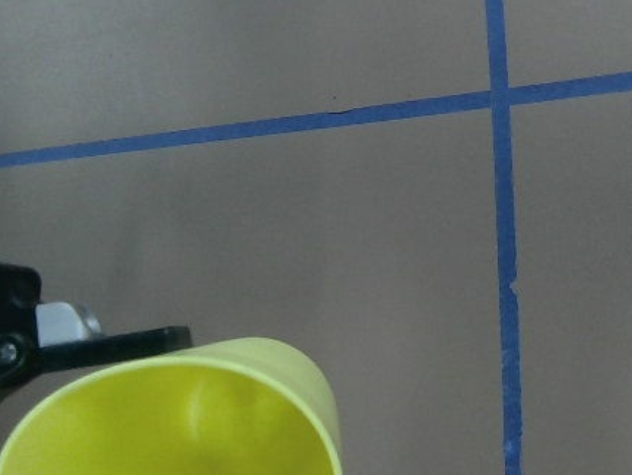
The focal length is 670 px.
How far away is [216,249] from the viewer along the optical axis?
42.0 centimetres

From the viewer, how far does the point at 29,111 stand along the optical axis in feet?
1.624

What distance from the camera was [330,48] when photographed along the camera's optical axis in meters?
0.406

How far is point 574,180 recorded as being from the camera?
33.9cm

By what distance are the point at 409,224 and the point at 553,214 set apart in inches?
3.07

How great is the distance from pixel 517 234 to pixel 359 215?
90 millimetres

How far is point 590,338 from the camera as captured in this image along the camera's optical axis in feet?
1.073

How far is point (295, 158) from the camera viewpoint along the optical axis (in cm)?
40.6

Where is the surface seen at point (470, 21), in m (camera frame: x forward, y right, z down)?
(0.372, 0.087, -0.122)

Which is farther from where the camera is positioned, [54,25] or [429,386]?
[54,25]

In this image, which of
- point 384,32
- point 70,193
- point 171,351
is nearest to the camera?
point 171,351

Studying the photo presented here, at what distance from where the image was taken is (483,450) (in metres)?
0.341

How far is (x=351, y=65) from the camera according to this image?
0.399 metres

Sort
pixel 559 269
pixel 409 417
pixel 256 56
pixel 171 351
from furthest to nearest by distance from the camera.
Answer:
pixel 256 56 → pixel 409 417 → pixel 559 269 → pixel 171 351

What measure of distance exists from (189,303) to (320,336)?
9.0 cm

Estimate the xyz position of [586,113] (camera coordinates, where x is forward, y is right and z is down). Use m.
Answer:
(0.341, 0.141, -0.065)

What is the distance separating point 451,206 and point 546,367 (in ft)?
0.320

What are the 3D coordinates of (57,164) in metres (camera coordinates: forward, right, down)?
(0.479, -0.177, -0.050)

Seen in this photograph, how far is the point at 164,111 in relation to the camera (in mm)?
448

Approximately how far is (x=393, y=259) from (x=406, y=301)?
25mm

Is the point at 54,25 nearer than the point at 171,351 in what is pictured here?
No

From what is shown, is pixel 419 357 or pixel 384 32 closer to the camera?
pixel 419 357

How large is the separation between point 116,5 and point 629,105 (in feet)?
1.129
